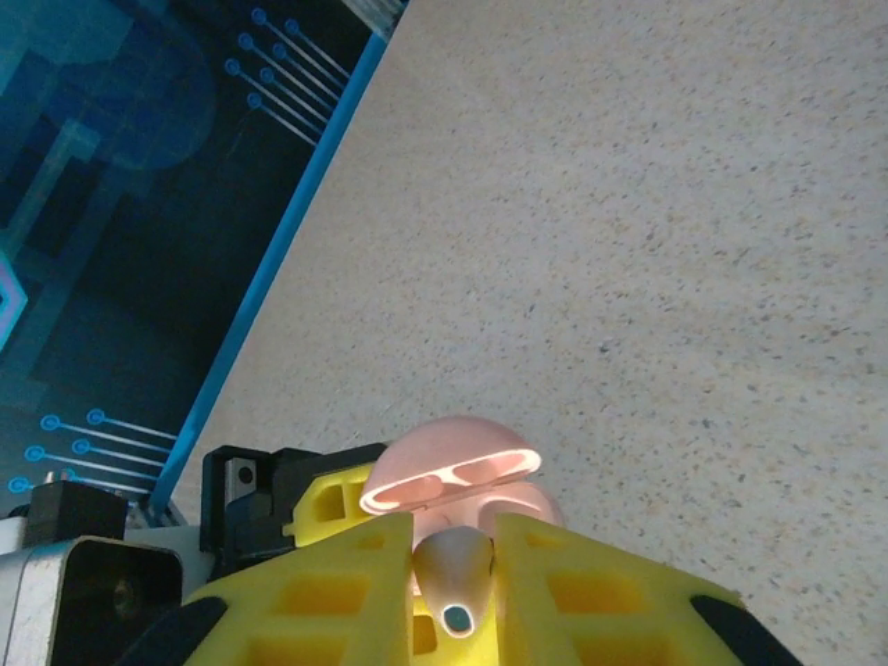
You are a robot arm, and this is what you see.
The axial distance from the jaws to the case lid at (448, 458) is 3.8 centimeters.
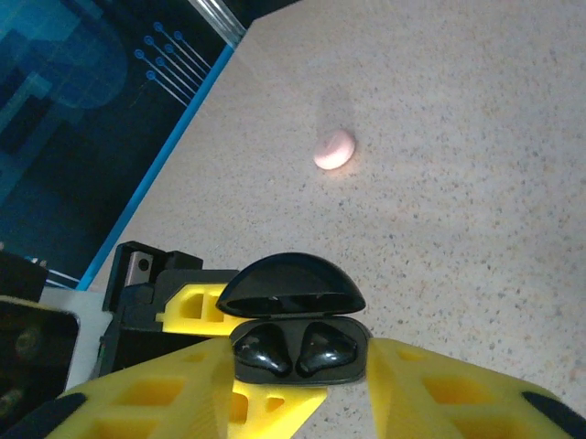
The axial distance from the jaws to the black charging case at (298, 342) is 1.6 centimeters.
